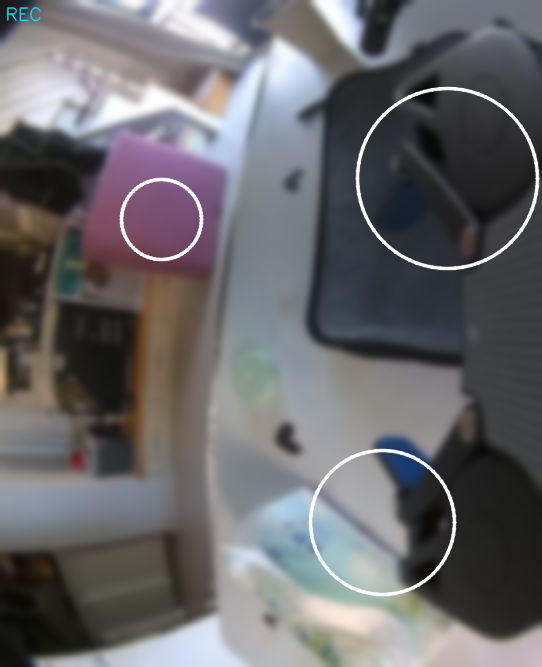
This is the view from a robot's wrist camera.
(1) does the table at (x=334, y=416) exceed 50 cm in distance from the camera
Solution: No
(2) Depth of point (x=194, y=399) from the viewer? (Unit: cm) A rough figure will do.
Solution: 161 cm
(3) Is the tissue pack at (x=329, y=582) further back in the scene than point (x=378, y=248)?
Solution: No
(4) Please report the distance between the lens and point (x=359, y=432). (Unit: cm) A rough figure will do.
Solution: 23 cm
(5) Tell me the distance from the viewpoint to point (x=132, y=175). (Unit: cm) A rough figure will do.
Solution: 127 cm
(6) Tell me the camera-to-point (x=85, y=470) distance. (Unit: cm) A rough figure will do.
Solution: 140 cm
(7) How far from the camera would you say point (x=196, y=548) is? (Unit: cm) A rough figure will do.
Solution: 154 cm
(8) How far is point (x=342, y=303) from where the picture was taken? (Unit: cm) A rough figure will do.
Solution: 23 cm
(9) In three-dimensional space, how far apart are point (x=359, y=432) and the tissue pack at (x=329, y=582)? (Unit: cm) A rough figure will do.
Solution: 12 cm
